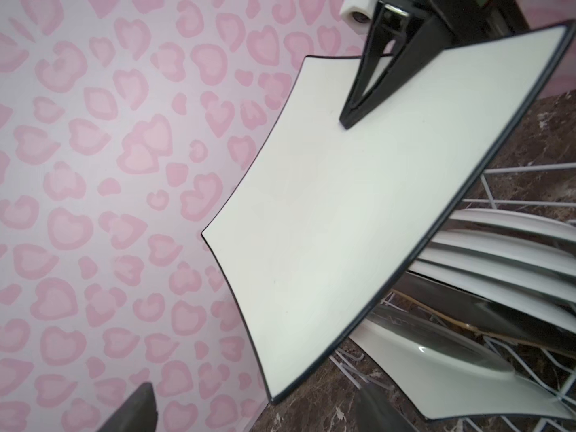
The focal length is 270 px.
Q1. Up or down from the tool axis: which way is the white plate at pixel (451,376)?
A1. Down

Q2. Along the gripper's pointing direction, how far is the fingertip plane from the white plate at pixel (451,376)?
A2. Approx. 7.7 centimeters

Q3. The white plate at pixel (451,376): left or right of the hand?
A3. Right

